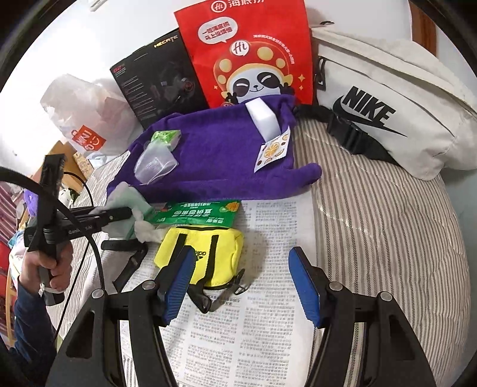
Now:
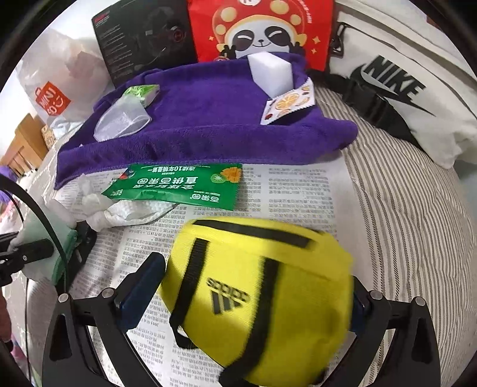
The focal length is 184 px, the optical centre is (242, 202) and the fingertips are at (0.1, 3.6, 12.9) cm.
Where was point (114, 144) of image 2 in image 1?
[154, 188]
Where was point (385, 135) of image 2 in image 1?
[361, 159]
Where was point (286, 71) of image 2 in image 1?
[273, 120]
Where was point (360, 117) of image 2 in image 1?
[340, 146]
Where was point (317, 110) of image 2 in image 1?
[287, 159]
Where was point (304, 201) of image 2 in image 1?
[277, 225]
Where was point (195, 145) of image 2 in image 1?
[209, 191]
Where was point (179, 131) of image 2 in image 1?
[198, 183]
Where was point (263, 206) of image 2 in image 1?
[250, 229]
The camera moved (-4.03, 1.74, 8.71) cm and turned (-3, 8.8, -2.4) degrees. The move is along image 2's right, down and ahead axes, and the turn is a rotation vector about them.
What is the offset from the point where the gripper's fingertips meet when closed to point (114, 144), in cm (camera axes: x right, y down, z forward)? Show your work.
Match in image 1: (154, 188)
Lens distortion: too large to triangulate
Estimated depth ≈ 14.5 cm
Right of the camera ≈ -13.0 cm
Down from the camera ≈ -5.9 cm
From the fingertips = (right, down, depth) - fingertips = (-13.0, -5.9, 14.5) - (0.1, 3.6, 12.9) = (-13.1, -9.5, 1.6) cm
Between the fingers? no
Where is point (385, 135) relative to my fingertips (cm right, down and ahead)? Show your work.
Match in image 1: (361, 159)
Lens distortion: too large to triangulate
Estimated depth ≈ 18.1 cm
Right of the camera ≈ 19.5 cm
Down from the camera ≈ -9.2 cm
From the fingertips = (right, down, depth) - fingertips = (19.5, -9.2, 18.1) - (0.1, 3.6, 12.9) = (19.4, -12.8, 5.2) cm
Between the fingers? no
